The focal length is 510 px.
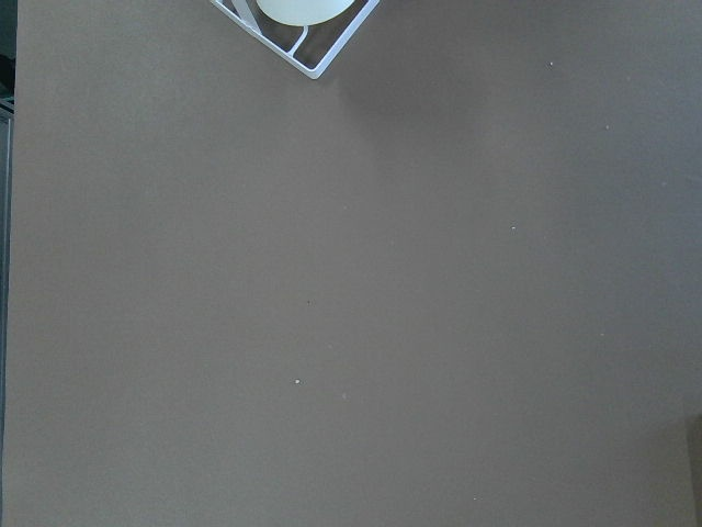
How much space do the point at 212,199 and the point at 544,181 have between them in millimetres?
262

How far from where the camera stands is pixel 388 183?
15.80 inches

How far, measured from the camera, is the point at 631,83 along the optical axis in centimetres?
39.1

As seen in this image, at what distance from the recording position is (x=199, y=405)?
40.0 cm

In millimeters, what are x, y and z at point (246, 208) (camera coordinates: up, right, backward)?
(47, -84, -410)

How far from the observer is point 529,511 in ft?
1.220

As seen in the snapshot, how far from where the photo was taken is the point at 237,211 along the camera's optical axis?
1.345ft

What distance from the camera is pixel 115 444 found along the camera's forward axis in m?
0.403

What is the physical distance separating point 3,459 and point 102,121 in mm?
288

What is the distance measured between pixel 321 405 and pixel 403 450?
0.070 metres

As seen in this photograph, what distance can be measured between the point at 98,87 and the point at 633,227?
445mm

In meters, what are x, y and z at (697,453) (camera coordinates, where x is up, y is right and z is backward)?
(-0.135, 0.249, -0.365)

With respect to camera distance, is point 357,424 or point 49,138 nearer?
point 357,424

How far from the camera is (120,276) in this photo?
414 mm

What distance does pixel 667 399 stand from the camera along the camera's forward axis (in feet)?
1.214

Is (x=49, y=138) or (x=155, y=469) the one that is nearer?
(x=155, y=469)
